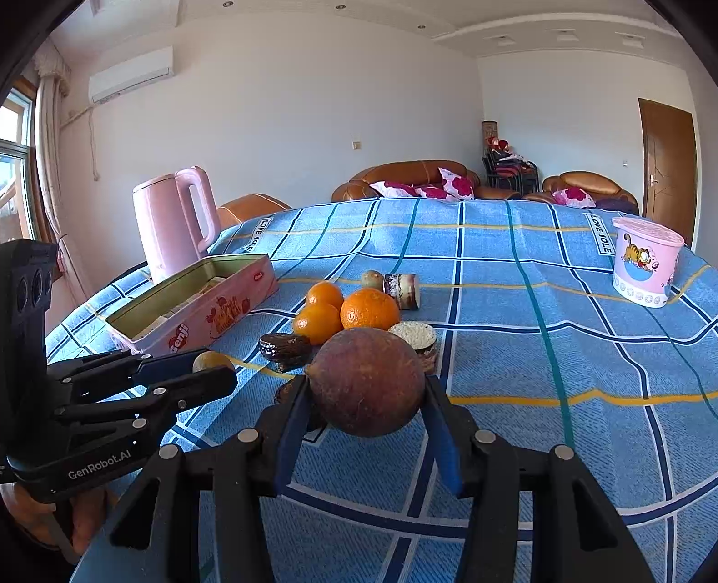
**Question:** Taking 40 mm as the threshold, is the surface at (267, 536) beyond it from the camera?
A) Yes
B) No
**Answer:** A)

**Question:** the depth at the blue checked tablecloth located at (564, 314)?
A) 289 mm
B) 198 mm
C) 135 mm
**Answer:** B)

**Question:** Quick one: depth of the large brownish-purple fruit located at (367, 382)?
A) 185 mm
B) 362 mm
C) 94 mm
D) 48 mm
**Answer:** C)

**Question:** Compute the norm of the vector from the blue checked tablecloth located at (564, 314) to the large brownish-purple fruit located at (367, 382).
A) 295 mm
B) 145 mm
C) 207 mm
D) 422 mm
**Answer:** C)

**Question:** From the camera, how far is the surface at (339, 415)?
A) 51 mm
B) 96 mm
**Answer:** B)

